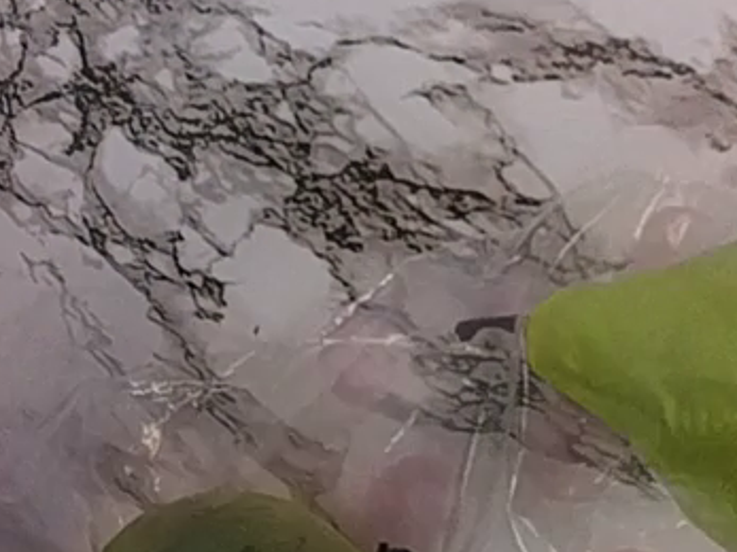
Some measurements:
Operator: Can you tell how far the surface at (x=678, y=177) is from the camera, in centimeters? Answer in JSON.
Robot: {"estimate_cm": 17.3}
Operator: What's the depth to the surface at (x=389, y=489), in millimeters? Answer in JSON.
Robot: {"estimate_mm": 179}
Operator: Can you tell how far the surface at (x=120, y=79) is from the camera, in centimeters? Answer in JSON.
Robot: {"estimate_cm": 21.2}
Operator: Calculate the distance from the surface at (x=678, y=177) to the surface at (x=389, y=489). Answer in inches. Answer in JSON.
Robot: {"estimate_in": 4.2}
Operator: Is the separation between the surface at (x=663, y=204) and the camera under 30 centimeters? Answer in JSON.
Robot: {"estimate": true}
